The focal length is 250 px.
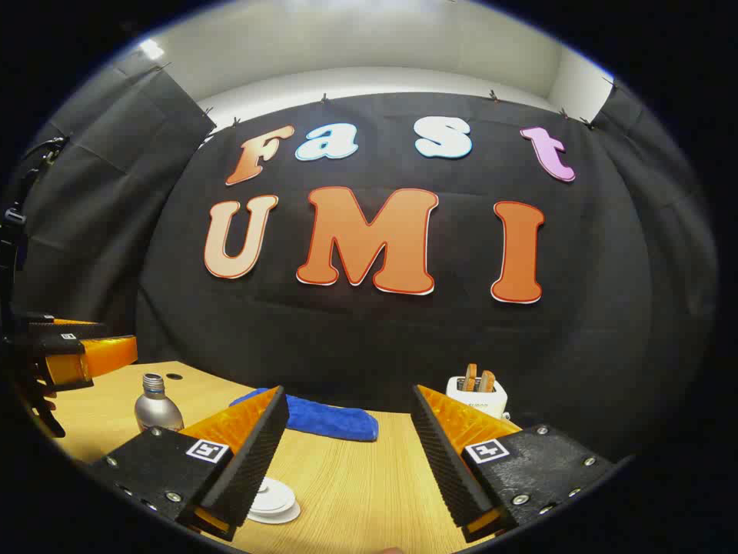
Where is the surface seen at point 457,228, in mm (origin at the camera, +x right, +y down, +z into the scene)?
(225, -141, 587)

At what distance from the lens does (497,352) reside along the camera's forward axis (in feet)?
1.792

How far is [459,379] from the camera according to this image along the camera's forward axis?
0.506 meters

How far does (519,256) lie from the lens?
54.7 cm

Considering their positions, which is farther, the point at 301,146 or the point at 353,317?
the point at 301,146

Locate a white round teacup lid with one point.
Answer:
[274, 499]

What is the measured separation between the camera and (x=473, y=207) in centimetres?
58.9

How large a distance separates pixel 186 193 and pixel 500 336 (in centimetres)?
123.9

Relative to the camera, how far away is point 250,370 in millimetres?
618

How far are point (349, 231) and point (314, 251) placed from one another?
4.39 inches

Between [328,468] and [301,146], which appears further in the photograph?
[301,146]

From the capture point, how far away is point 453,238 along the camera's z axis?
1.921 feet

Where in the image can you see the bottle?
(156, 406)

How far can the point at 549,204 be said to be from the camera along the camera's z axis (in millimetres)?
554

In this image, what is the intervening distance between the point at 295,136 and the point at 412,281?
29.84 inches

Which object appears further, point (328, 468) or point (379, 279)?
point (379, 279)

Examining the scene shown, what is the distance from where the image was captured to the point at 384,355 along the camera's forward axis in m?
0.593

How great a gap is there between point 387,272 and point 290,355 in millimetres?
367

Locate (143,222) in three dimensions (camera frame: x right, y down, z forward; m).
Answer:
(-0.846, -0.246, 0.611)
